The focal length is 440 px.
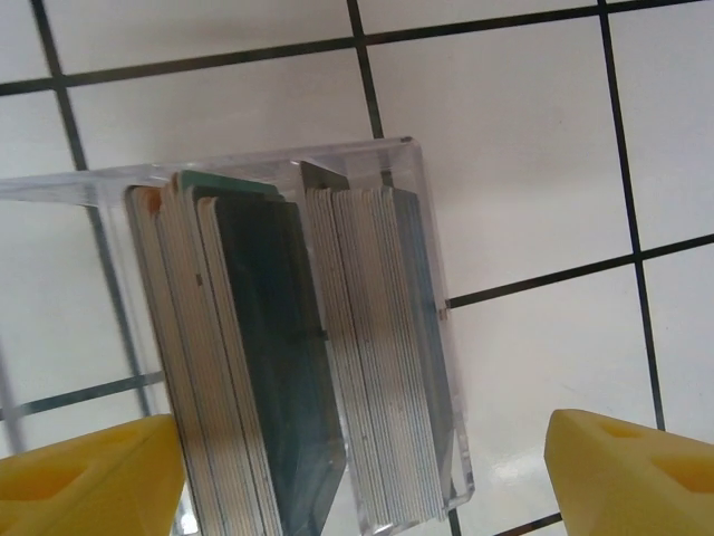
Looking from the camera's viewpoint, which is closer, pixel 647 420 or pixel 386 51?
pixel 386 51

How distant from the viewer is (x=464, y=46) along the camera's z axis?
0.535ft

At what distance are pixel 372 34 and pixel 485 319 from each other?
0.114 metres

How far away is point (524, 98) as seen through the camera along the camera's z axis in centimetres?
16.9

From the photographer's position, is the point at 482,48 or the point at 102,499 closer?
the point at 102,499

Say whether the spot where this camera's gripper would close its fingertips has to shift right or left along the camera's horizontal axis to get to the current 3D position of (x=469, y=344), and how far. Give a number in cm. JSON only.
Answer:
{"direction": "right", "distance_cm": 4.2}

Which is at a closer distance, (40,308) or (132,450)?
(132,450)

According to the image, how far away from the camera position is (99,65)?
14.1 cm

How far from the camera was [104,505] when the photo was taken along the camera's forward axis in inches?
2.59

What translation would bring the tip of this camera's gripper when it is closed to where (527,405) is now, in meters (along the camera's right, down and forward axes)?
(0.067, 0.020, 0.085)

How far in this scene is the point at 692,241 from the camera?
7.42 inches

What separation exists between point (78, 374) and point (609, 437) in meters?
0.154

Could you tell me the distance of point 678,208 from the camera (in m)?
0.186

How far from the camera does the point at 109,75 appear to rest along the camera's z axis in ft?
0.465

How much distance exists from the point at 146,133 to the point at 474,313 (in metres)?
0.133

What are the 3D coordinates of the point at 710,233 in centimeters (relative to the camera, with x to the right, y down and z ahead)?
(15.4, -1.7, 19.0)

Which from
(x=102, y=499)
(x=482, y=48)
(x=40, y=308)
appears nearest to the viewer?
(x=102, y=499)

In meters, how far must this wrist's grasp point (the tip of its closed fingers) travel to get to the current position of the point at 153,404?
0.094

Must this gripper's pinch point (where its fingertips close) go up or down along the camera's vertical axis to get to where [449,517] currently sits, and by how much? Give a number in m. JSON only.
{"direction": "down", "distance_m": 0.064}

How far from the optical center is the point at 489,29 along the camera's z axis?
0.164 metres

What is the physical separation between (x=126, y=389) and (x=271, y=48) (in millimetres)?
127

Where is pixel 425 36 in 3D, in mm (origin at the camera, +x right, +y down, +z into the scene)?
(25, -86, 160)

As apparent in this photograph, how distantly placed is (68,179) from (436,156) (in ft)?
0.413

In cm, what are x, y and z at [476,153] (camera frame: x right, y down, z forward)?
(4.6, -4.5, 16.7)

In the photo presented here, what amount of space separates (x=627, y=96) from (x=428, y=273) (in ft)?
0.362

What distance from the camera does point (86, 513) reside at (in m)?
0.062

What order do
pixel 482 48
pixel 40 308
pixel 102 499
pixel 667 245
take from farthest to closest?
pixel 667 245
pixel 482 48
pixel 40 308
pixel 102 499
